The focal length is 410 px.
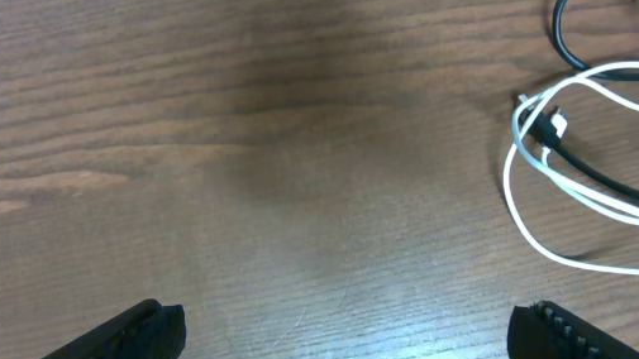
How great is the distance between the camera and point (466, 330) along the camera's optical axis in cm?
22.9

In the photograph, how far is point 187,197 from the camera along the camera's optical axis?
24.8 centimetres

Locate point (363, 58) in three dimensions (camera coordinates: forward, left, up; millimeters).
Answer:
(248, -27, 73)

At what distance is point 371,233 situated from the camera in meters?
0.238

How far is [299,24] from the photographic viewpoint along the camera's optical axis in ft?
0.829

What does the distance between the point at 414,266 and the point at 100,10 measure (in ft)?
0.810

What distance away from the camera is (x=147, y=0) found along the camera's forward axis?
0.261 meters

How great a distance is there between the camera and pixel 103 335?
0.075m

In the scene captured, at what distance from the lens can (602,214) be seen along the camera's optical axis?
229 mm

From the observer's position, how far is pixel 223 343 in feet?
0.783

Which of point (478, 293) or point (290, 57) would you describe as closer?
point (478, 293)

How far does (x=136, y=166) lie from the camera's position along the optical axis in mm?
252

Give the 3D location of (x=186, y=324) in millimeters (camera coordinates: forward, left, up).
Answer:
(242, 76, -83)

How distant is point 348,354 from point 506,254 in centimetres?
10.8

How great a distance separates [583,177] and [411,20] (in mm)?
140

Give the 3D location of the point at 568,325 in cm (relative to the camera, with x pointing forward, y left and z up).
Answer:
(7.5, -4.8, -2.8)

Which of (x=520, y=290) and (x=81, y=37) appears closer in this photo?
(x=520, y=290)

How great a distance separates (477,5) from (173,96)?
19.3cm

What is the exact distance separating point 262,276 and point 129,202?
90 mm

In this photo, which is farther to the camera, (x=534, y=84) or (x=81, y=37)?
(x=81, y=37)

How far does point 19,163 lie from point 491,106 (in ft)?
0.935
